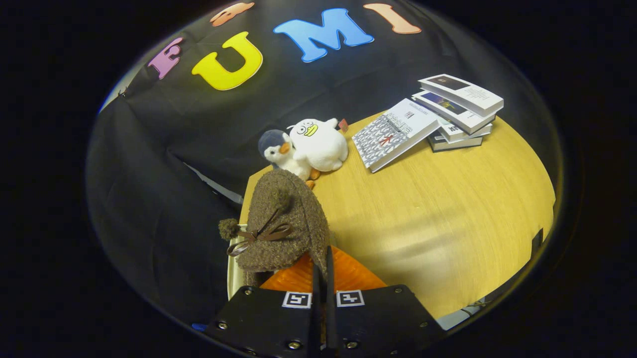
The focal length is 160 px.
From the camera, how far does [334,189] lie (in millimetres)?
472

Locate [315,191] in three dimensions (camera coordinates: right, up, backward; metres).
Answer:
(-0.024, -0.022, -0.508)

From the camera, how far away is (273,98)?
589 millimetres

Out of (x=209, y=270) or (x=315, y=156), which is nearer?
(x=315, y=156)

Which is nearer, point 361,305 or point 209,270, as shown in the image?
point 361,305

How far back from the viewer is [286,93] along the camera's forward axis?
581 mm

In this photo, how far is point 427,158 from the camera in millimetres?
362

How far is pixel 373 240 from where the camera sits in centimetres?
33.9

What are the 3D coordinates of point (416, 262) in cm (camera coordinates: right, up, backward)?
(19.5, -18.5, -26.2)

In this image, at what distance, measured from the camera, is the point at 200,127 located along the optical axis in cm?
60.3

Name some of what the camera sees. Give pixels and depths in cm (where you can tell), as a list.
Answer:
- white duck (321, 144): 44.2 cm
- brown fuzzy shoe (283, 223)
- brown ribbon bow (259, 236)
- small penguin (278, 149): 42.2 cm
- table (448, 214): 27.4 cm

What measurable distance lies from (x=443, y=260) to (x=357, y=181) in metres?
0.322

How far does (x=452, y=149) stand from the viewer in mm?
328

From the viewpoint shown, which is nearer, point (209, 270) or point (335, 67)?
point (335, 67)

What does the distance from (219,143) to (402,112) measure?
0.832 m

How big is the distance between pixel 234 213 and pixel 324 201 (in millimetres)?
751

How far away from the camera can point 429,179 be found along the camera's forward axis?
1.104 ft

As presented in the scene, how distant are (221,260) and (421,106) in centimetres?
127.7
